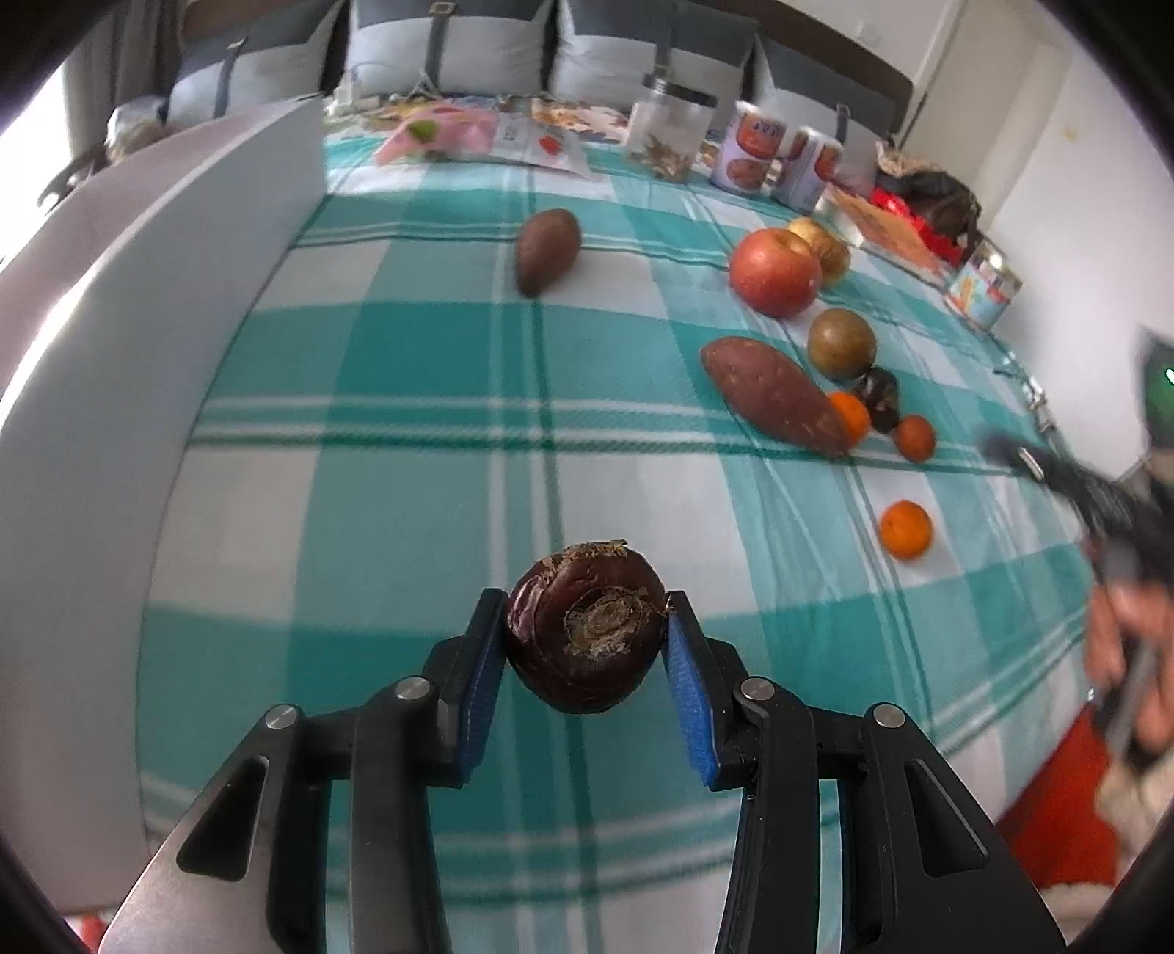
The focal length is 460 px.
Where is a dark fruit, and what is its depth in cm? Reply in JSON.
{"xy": [585, 617], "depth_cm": 9.9}
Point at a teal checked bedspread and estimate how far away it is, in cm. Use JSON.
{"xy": [405, 428], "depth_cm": 18.5}
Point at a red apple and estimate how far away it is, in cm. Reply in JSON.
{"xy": [776, 276], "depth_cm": 25.9}
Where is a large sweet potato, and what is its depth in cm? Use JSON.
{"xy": [760, 382], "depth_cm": 20.4}
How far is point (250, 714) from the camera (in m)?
0.112
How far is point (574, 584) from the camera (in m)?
0.101
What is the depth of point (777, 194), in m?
0.468
